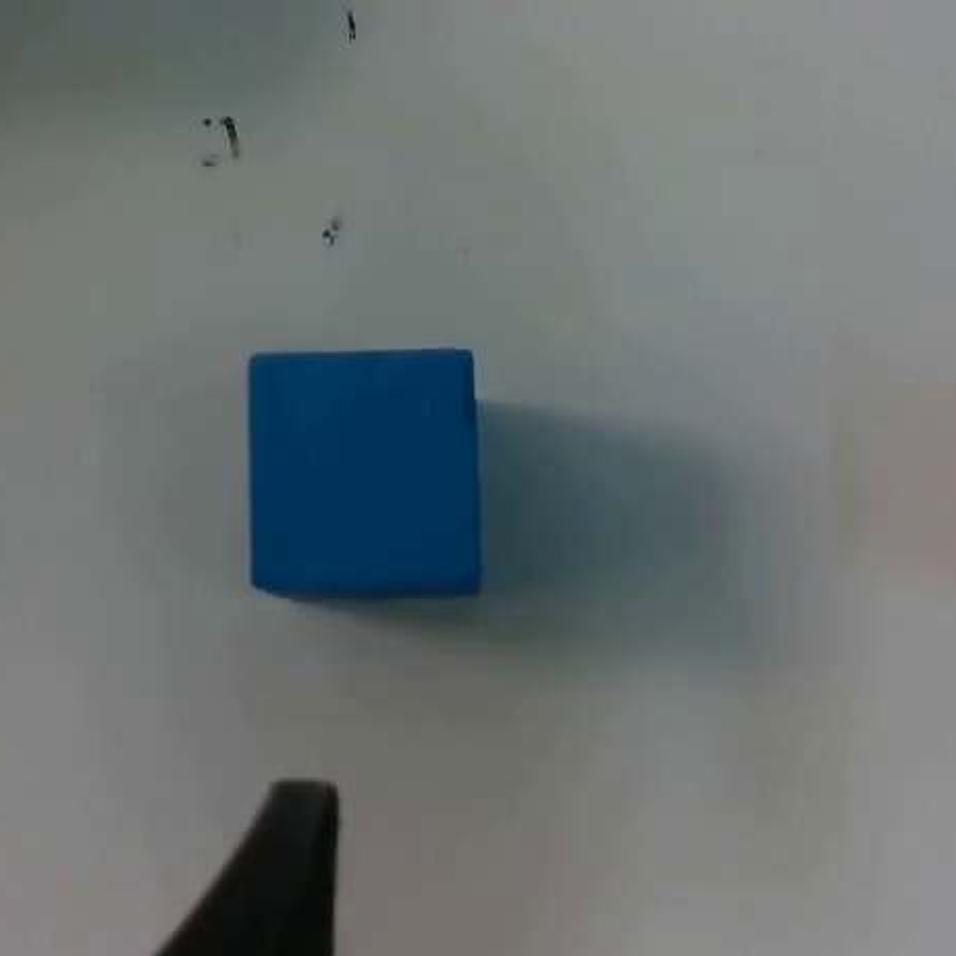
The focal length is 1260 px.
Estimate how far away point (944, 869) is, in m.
0.29
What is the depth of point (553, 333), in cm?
31.7
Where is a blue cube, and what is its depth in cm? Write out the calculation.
Pixel: (362, 437)
Edge pixels: (252, 477), (476, 472)
Size in pixels = sqrt((476 - 252)^2 + (477 - 472)^2) = 224 px
Physical size: about 4.7 cm
Distance = focal length * physical size / size in pixels = 1260 * 4.7 / 224 = 26.4 cm
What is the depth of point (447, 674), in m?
0.31
